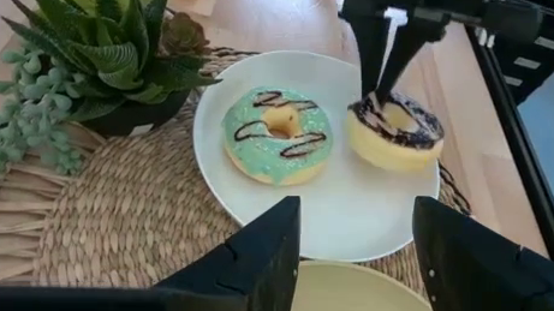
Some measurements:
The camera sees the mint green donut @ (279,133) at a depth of 30.3 centimetres.
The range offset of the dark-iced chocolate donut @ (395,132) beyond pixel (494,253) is 22.0 centimetres.
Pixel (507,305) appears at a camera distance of 5.7 centimetres.
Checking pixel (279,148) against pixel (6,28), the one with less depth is pixel (279,148).
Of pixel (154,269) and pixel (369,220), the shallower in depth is pixel (154,269).
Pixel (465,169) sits 36.1 centimetres from the camera.
